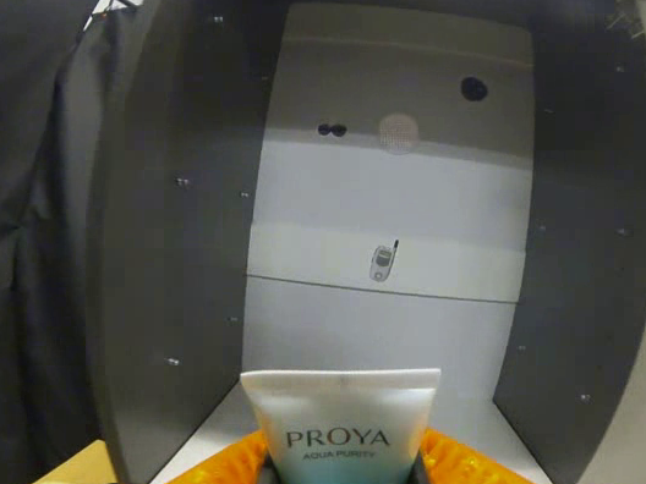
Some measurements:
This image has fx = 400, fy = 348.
Operator: From the camera's point of view, is the surface at 612,11 or the pale back panel seen at 390,202 farther away?
A. the surface at 612,11
B. the pale back panel seen at 390,202
Robot: B
Operator: Tell me the distance from the camera to the pale floor panel seen at 218,433.
A. 0.332 m
B. 0.197 m
C. 0.117 m
Robot: A
Operator: How far from the camera would you say the small metal fitting seen at 383,260 is?
A. 0.782 m
B. 0.272 m
C. 0.461 m
Robot: C
Operator: Camera-to-tube seen at 340,466 range?
A. 0.097 m
B. 0.212 m
C. 0.461 m
Robot: A
Operator: Guess how far the surface at 586,146 is from the lens.
A. 0.299 m
B. 0.609 m
Robot: A
